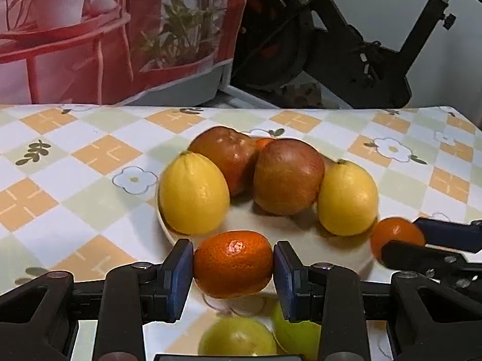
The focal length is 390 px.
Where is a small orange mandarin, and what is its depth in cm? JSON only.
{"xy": [233, 255], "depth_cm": 14.2}
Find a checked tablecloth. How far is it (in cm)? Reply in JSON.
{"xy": [7, 202], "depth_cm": 31.9}
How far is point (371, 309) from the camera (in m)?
0.096
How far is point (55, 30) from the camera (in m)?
0.777
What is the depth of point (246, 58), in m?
1.487
